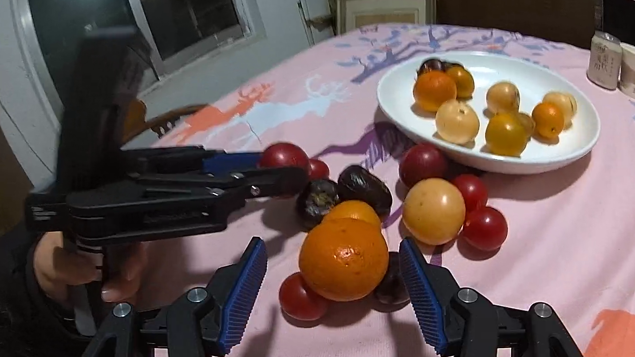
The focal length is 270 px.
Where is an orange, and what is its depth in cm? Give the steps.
Pixel: (343, 259)
Edges: (298, 259), (388, 259)
Size in pixels = 388 - 298 = 90 px
Physical size ≈ 4.3 cm
Depth = focal length * physical size / size in pixels = 270 * 4.3 / 90 = 12.9 cm
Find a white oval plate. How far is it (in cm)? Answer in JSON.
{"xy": [533, 79], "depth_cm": 28.1}
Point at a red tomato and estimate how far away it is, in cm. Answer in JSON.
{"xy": [301, 304], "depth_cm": 13.6}
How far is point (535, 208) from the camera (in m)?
0.17
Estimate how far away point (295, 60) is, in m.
0.54
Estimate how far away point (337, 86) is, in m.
0.40
